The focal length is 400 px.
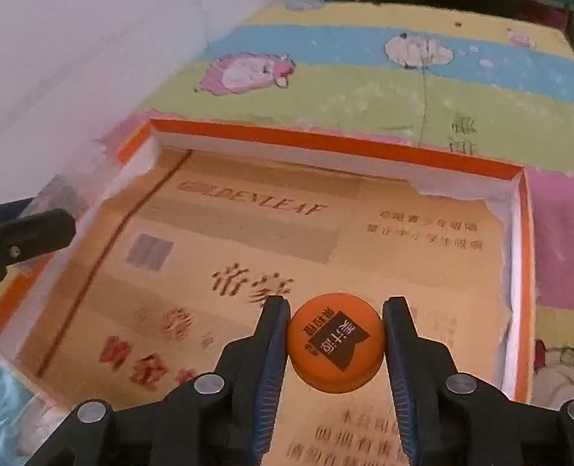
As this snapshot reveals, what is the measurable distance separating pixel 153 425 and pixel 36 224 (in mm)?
129

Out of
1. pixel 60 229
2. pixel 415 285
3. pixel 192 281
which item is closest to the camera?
pixel 60 229

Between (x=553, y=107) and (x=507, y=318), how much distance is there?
0.848 feet

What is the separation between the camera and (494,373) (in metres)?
0.171

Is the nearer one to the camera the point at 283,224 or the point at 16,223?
the point at 16,223

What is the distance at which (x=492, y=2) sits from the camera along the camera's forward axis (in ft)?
4.055

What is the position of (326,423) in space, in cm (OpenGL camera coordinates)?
(1.7, -9.1, -17.5)

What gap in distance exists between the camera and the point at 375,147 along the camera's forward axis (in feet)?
0.855

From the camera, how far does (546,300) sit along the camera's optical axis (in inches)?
7.66

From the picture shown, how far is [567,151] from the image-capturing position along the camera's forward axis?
0.896 ft

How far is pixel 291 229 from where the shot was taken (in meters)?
0.257

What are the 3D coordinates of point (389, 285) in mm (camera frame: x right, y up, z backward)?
(57, -30, -217)

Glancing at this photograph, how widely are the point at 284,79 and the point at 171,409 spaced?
0.389m

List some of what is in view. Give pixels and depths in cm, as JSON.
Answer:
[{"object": "round orange bottle cap", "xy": [335, 347], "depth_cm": 11.0}]

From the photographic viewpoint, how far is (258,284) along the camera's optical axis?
0.757ft

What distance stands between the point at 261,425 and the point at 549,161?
1.002 feet

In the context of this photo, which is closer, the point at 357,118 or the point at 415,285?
the point at 415,285

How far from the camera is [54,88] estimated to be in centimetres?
32.2
